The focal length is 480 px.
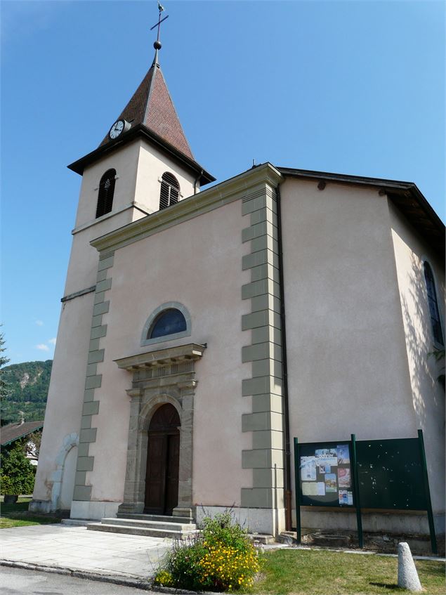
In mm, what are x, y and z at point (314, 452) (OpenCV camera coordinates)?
(1775, 3004, 9383)

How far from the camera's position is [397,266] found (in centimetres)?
1014

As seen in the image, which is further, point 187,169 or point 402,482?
point 187,169

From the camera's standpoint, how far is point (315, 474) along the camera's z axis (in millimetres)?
9258

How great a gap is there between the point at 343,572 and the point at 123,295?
403 inches

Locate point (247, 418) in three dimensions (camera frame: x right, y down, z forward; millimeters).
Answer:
(533, 2618, 10461)

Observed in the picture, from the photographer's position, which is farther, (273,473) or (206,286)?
(206,286)

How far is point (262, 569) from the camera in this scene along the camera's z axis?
6.72 meters

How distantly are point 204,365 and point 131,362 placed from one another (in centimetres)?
230

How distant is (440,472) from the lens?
9539 millimetres

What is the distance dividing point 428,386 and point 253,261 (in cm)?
479

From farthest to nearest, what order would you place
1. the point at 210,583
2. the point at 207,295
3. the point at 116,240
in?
1. the point at 116,240
2. the point at 207,295
3. the point at 210,583

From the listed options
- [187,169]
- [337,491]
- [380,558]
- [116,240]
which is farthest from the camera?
[187,169]

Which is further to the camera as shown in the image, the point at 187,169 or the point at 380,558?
the point at 187,169

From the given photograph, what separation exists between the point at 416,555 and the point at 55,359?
42.5 ft

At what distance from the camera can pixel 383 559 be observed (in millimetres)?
7199

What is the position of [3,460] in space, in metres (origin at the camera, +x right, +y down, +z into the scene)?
(-11.39, 8.44, 25.00)

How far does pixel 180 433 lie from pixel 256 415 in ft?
7.38

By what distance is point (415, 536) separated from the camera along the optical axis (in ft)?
27.0

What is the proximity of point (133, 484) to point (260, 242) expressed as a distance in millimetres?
6786

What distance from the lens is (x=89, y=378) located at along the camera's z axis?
47.3ft

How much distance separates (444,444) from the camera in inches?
409

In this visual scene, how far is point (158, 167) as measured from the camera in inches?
739
